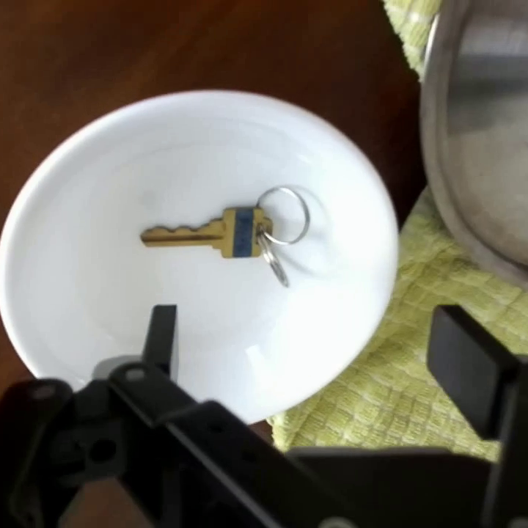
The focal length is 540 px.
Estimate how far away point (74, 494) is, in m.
0.12
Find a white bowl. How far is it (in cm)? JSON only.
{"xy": [184, 155], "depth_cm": 17.8}
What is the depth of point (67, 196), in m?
0.16
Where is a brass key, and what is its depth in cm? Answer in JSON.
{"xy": [229, 232], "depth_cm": 19.5}
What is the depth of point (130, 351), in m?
0.21
